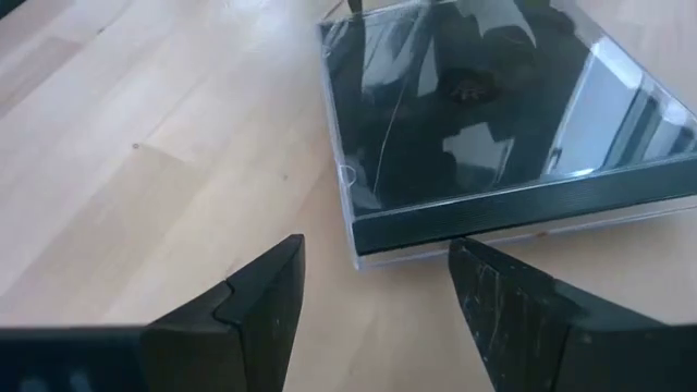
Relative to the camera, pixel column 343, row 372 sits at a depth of 0.12 m.
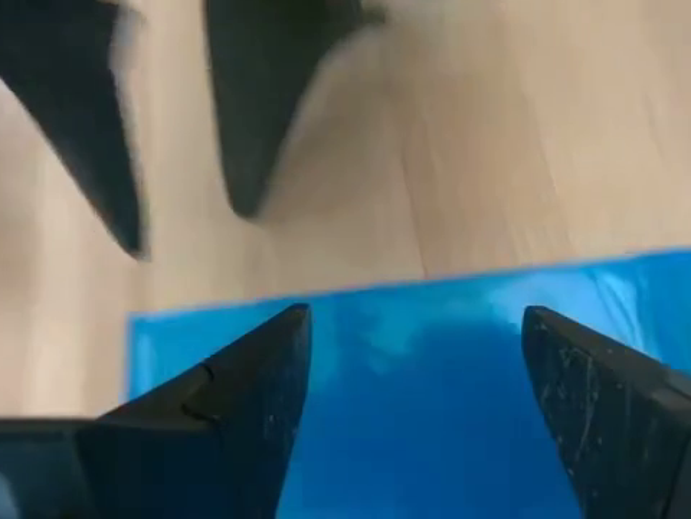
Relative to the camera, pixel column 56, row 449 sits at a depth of 0.04 m.
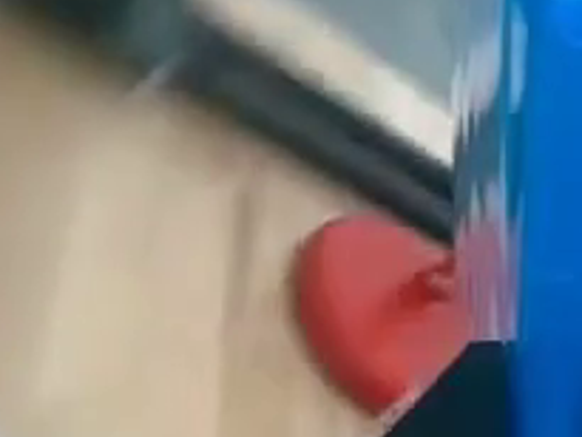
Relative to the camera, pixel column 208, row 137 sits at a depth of 0.61 m.
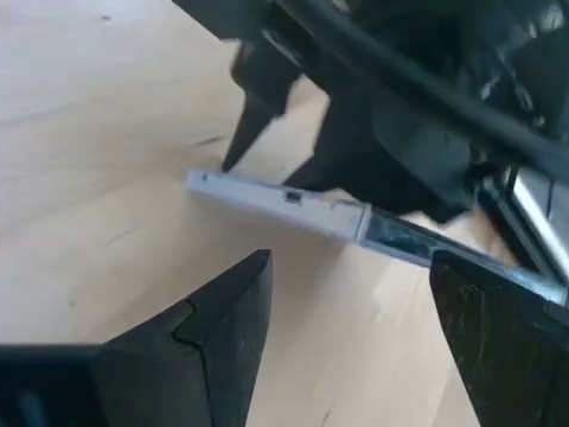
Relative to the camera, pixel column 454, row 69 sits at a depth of 0.12 m.
